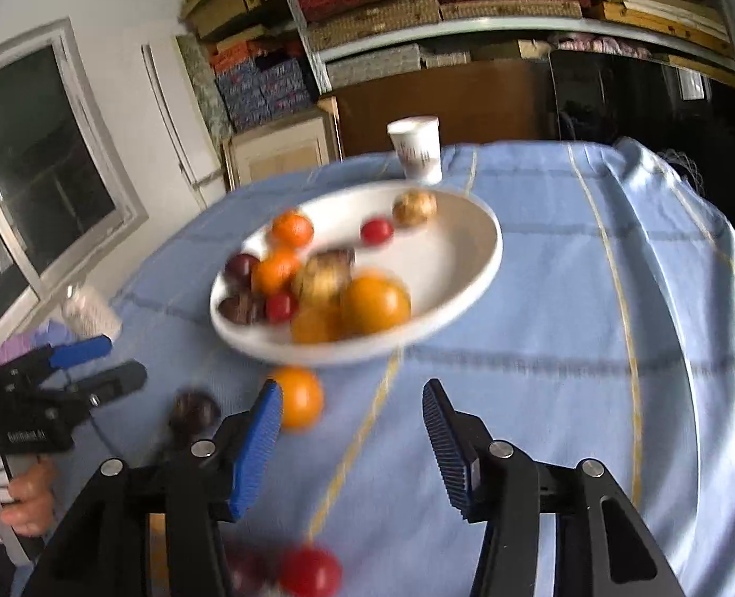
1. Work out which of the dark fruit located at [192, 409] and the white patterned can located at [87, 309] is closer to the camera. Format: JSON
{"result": "dark fruit"}
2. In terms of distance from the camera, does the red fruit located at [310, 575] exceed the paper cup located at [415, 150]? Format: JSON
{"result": false}
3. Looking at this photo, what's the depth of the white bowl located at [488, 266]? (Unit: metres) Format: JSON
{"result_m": 0.204}
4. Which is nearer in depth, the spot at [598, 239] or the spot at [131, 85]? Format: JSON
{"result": "spot at [598, 239]"}
